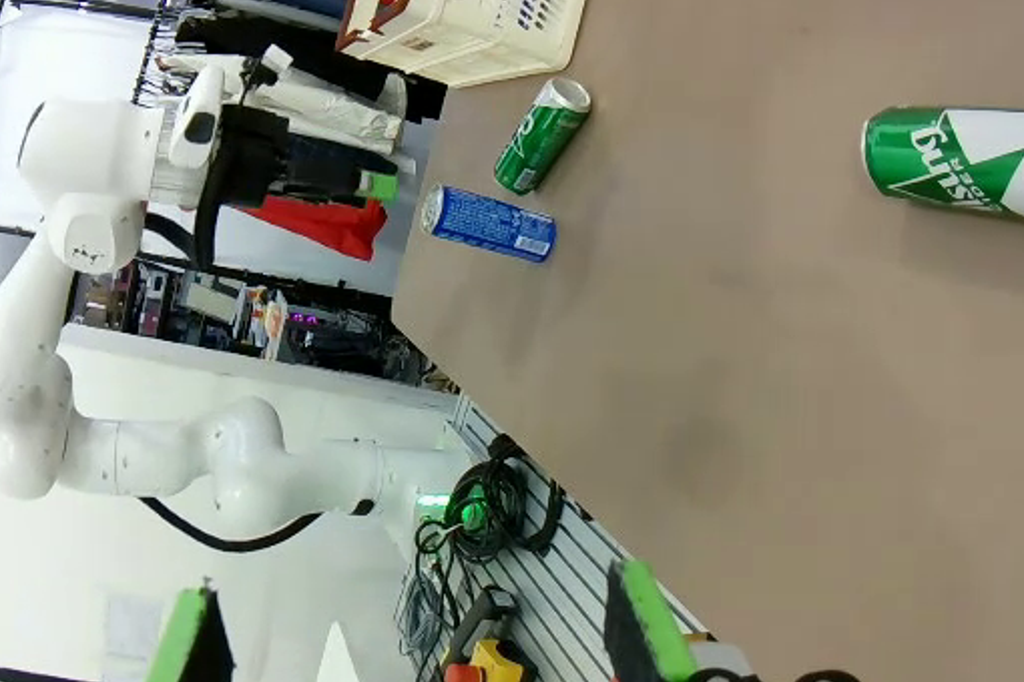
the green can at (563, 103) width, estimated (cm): 5.3
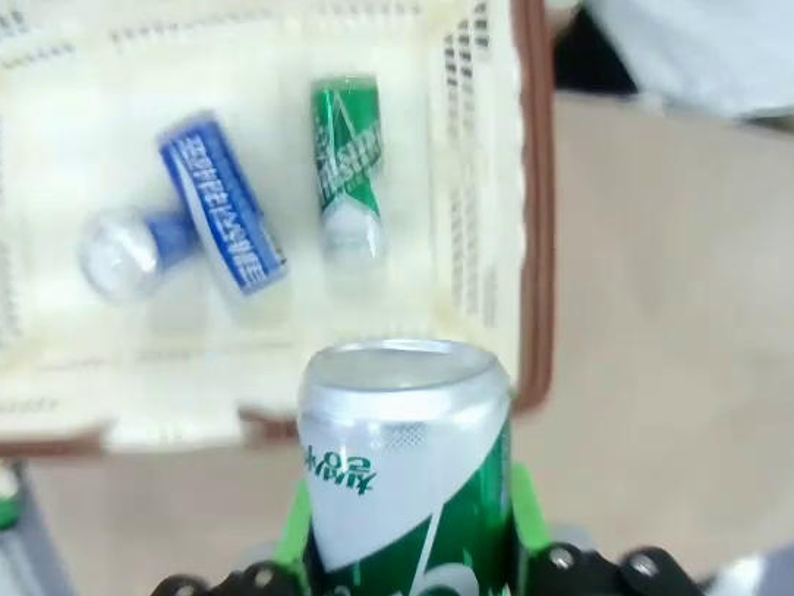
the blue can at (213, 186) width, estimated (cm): 4.7
